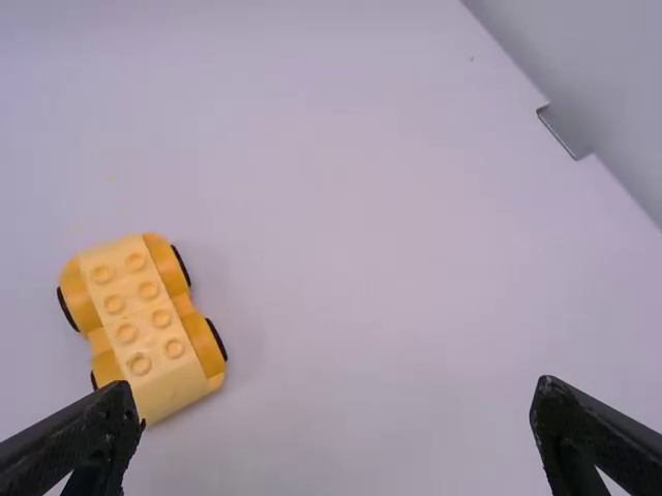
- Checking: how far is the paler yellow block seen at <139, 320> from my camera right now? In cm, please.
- Approximately 18.7 centimetres.
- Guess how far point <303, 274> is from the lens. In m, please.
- Approximately 0.262 metres.
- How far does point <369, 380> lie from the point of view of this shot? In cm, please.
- Approximately 24.5 centimetres.
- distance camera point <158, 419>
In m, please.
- Approximately 0.194 metres.
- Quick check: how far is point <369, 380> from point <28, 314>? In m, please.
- Approximately 0.191 metres.
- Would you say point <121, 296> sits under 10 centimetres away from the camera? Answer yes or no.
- No.
